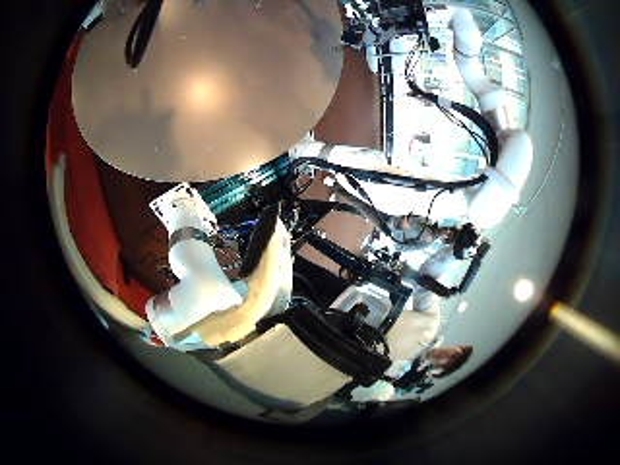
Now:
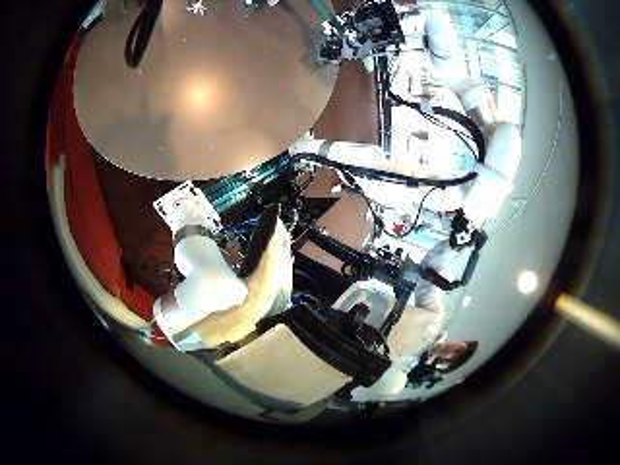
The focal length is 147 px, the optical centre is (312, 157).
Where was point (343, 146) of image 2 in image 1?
[344, 150]
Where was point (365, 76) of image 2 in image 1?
[368, 76]
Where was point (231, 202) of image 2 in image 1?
[228, 204]
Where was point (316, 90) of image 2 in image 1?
[319, 89]
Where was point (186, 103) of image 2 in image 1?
[186, 103]
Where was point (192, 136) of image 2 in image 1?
[191, 136]
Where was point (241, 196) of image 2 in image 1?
[238, 198]
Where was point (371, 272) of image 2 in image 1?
[367, 276]
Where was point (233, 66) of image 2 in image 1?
[234, 65]
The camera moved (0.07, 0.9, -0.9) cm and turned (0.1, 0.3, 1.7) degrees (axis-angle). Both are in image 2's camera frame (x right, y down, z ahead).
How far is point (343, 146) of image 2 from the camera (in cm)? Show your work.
Match in image 1: (344, 150)
Lens distortion: small
With the camera's turn undone = (344, 150) rotated by (-0.1, -0.3, -1.7) degrees = (343, 149)
Shift in y = 149 - 146 = 3 px, too small to triangulate
Estimated depth ≈ 43.1 cm
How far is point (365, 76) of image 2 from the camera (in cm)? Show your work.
Match in image 1: (368, 76)
Lens distortion: too large to triangulate
Estimated depth ≈ 228.0 cm
